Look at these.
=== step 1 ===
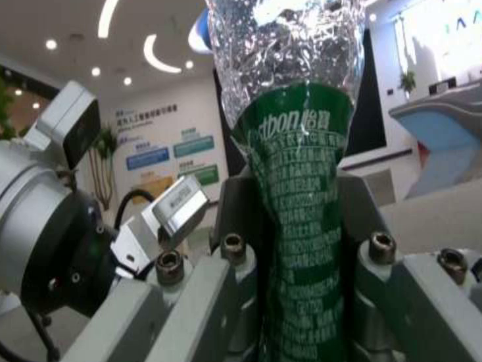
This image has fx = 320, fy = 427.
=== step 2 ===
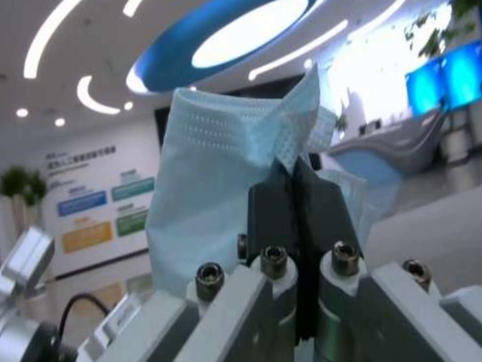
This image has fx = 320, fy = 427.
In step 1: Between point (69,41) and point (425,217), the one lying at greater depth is point (69,41).
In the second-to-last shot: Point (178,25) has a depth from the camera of 5.27 m.
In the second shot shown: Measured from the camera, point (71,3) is 3.78 m away.
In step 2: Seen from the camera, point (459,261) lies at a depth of 1.47 m.
